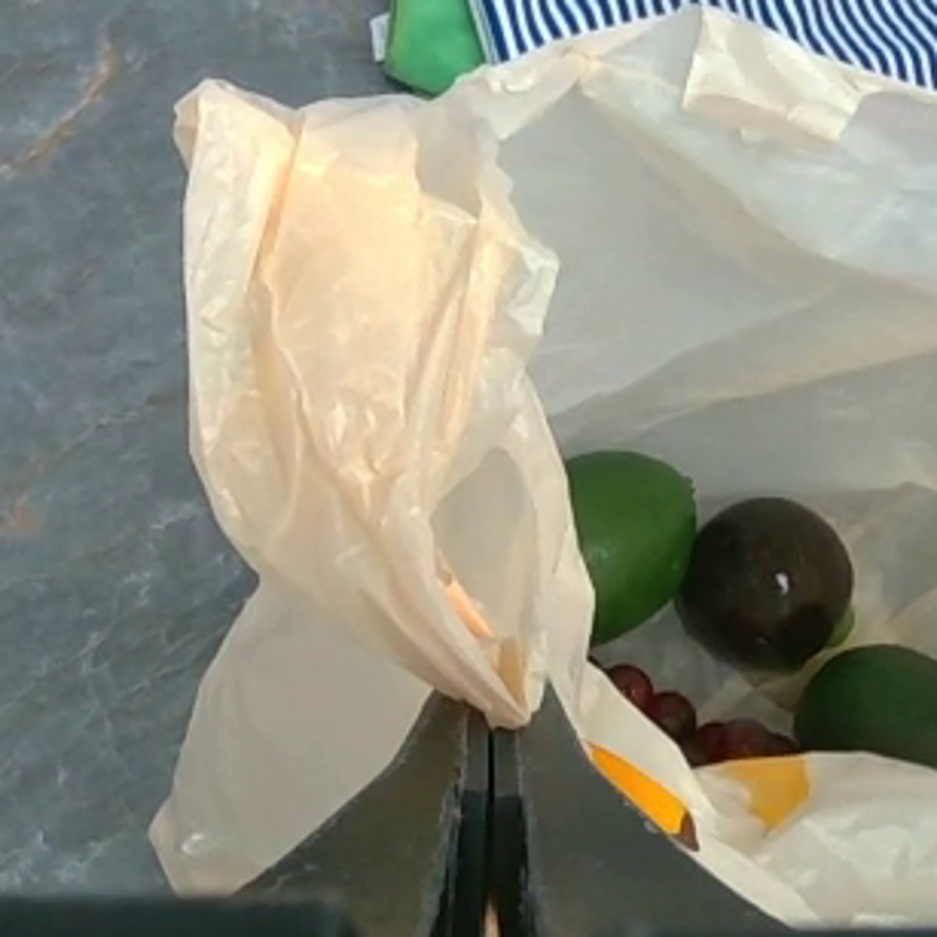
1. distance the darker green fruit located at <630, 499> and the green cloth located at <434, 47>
Somewhere around 24.1 centimetres.
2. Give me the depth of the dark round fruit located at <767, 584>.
Depth: 42.9 centimetres.
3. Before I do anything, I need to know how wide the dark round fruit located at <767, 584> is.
Close to 6.0 centimetres.
